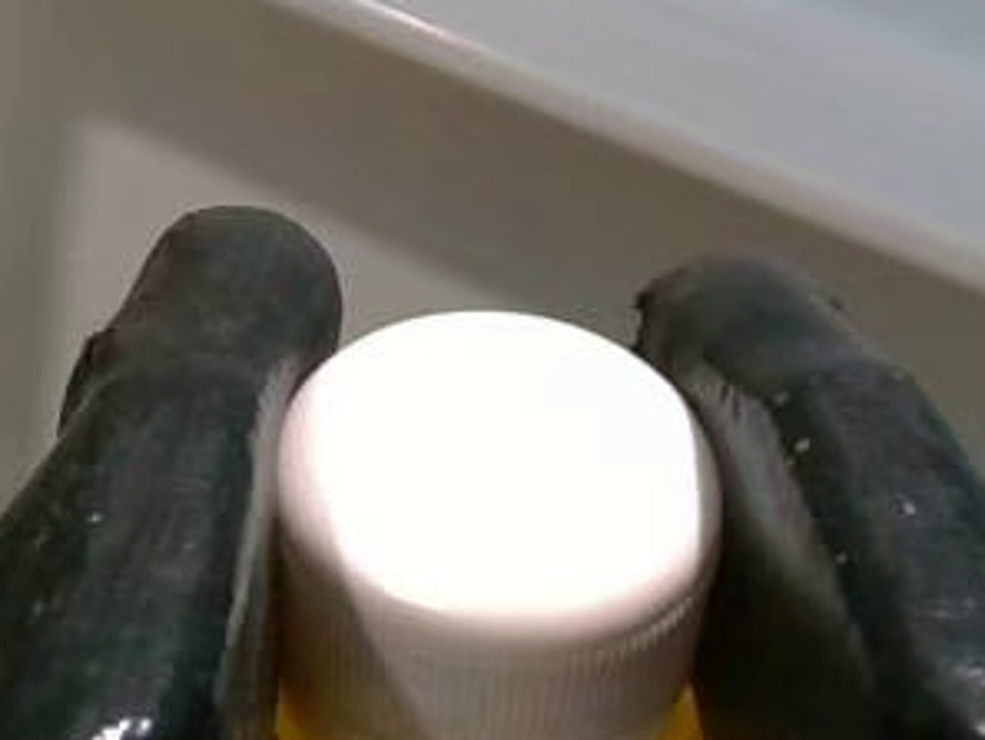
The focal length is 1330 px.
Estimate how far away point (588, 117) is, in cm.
23.5
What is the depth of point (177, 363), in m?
0.075
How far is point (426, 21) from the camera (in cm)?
24.5
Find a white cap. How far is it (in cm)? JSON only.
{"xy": [499, 482], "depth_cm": 7.6}
